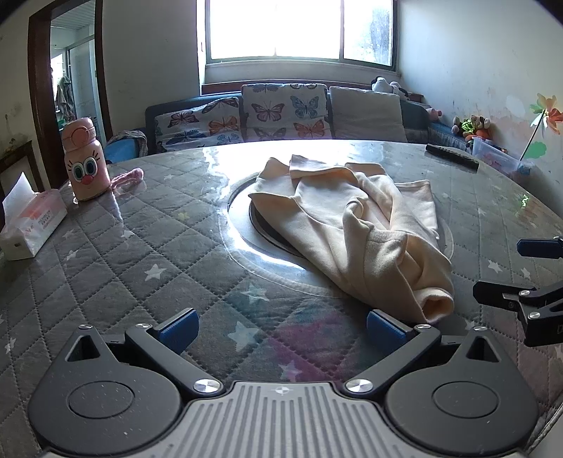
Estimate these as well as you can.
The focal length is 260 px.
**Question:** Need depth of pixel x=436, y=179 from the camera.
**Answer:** Maybe 451 mm.

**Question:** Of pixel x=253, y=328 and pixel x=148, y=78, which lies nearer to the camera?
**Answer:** Pixel x=253, y=328, by the look of it.

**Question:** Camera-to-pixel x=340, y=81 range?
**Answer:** Close to 2285 mm.

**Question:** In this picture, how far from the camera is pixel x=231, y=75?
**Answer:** Maybe 2098 mm.

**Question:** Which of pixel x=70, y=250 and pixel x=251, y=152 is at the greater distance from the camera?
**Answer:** Farther: pixel x=251, y=152

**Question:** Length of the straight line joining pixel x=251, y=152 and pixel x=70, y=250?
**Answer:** Around 408 mm, point to point.

